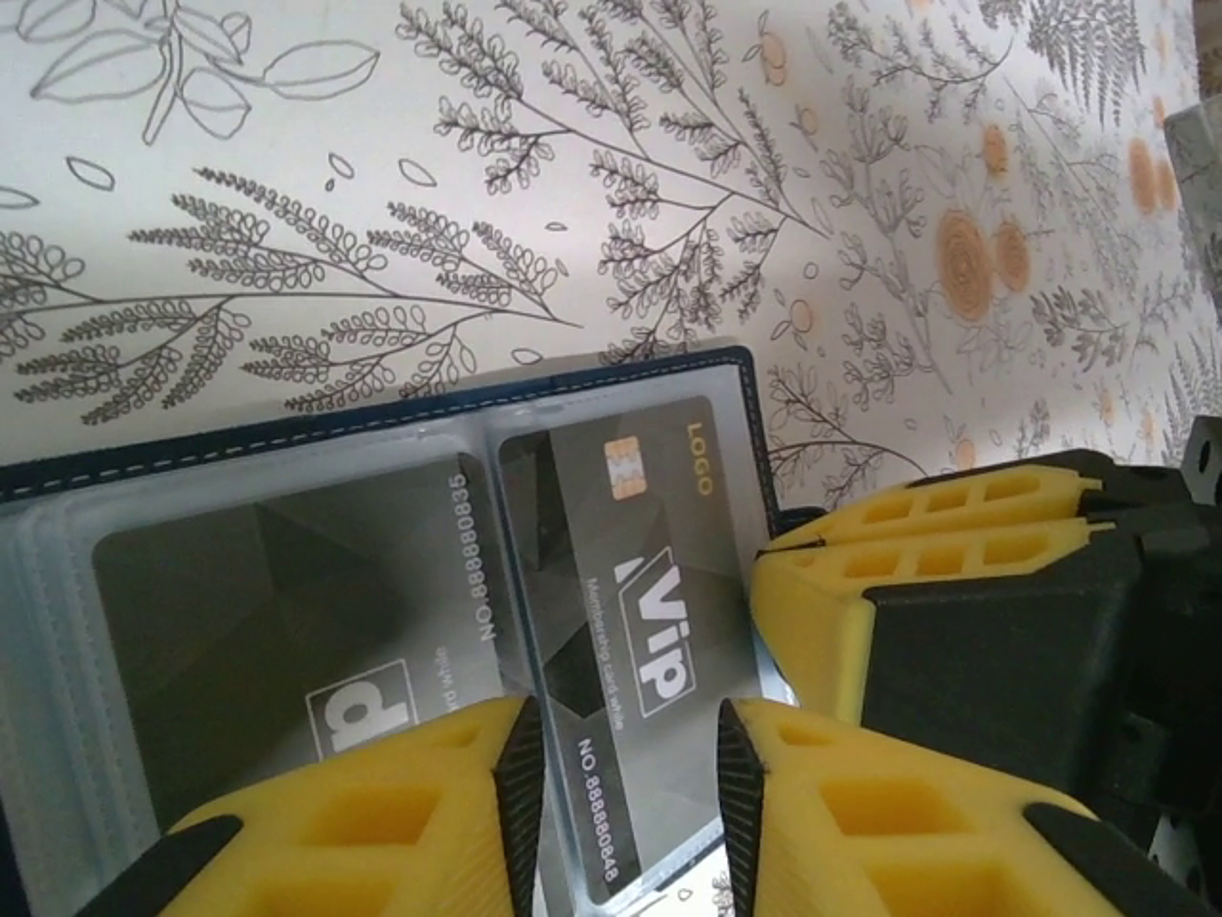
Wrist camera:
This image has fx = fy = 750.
Query: Can u tell how long the dark card at <621, 524> is
(Unit: inches)
Result: 3.4
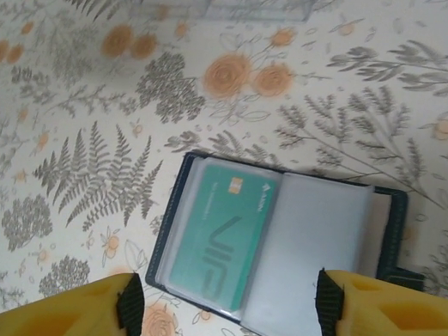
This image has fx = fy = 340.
Query: Can u tell how long the teal credit card at <217, 249> is
(Unit: inches)
Result: 3.4
